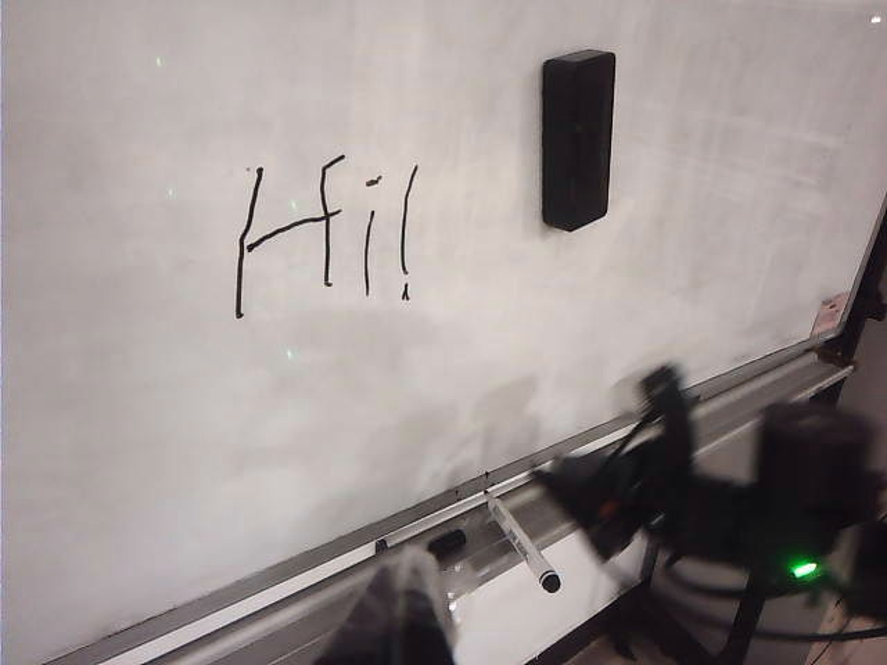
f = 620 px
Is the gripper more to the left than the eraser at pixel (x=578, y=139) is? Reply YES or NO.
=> YES
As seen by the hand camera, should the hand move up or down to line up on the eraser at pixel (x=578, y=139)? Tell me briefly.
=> Looks like up.
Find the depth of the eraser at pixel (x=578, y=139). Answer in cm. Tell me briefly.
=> Roughly 45.5 cm.
